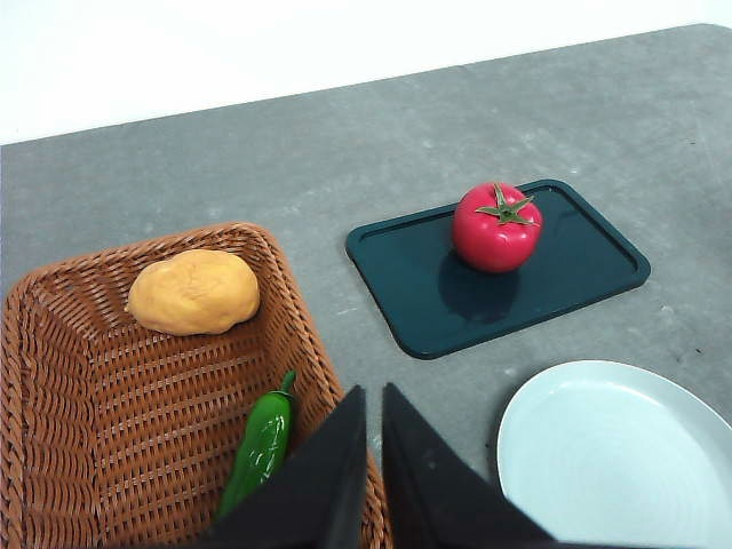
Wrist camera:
Camera-to-surface at (90,165) range?
A) 867 millimeters
B) 596 millimeters
Answer: B)
Camera-to-surface at (74,81) range?
A) 600 millimeters
B) 937 millimeters
C) 384 millimeters
Answer: A)
Camera-to-wicker basket at (69,402) range?
A) 803 millimeters
B) 366 millimeters
Answer: B)
Camera-to-orange fruit at (192,293) range?
A) 384 millimeters
B) 227 millimeters
Answer: A)
Camera-to-green pepper at (260,445) range?
A) 224 millimeters
B) 151 millimeters
C) 334 millimeters
D) 101 millimeters
Answer: C)
Camera-to-surface at (127,448) range?
A) 201 millimeters
B) 363 millimeters
Answer: B)
